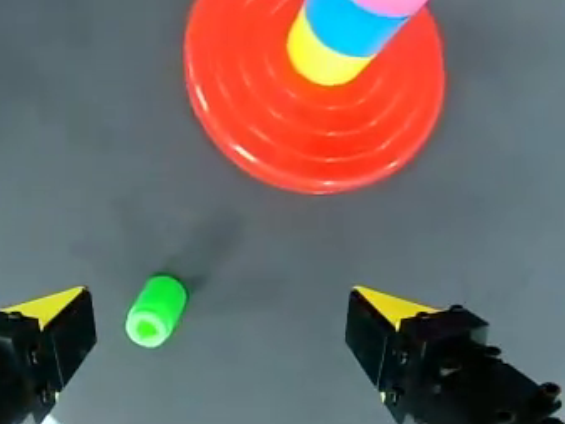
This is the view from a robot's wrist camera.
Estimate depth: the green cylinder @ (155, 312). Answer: It's roughly 17.1 cm from the lens.
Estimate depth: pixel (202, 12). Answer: It's roughly 18.3 cm from the lens.
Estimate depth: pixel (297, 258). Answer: It's roughly 22.7 cm from the lens.
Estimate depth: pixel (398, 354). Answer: It's roughly 8.3 cm from the lens.
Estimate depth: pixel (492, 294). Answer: It's roughly 25.0 cm from the lens.
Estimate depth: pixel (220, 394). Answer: It's roughly 23.2 cm from the lens.
